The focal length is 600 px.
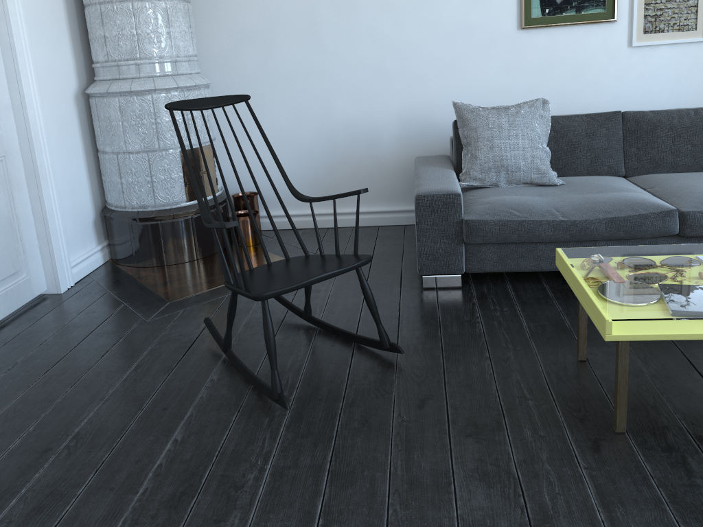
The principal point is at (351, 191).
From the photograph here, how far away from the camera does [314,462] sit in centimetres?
175

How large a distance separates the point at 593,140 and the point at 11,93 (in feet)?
10.1

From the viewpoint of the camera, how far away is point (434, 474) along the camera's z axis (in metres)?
1.67

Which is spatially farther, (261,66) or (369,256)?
(261,66)

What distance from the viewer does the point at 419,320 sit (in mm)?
2609

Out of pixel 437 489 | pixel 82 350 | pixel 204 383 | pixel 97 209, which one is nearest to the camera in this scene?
pixel 437 489

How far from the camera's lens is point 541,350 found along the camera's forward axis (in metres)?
2.29

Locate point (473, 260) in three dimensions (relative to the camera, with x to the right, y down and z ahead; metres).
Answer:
(0.58, 0.33, 2.87)

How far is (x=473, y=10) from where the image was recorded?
3.71 m

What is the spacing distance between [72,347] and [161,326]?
0.37 meters

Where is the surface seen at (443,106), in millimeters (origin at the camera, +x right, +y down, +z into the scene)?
(585, -541, 3858)

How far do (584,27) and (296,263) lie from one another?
242 centimetres

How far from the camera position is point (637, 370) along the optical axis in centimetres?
210

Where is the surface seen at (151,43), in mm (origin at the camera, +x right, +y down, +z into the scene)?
(-1115, -824, 3367)

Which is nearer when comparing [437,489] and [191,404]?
[437,489]

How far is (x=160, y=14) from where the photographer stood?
3.37m

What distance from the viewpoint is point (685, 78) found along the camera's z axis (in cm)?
367

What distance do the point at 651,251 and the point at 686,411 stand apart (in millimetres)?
10270

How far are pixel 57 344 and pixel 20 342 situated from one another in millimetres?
189

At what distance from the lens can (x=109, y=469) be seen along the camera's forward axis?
1.78m

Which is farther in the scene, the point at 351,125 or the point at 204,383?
the point at 351,125

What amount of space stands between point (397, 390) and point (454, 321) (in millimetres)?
580

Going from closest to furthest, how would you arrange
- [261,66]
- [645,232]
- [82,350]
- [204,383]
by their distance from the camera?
[204,383]
[82,350]
[645,232]
[261,66]
